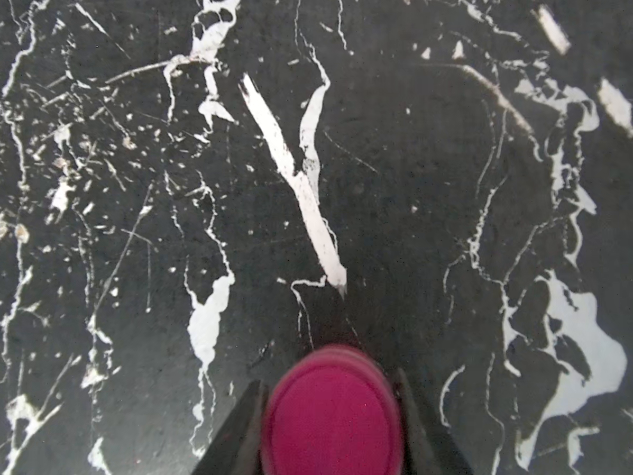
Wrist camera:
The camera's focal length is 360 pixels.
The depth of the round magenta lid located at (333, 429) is 78 mm.
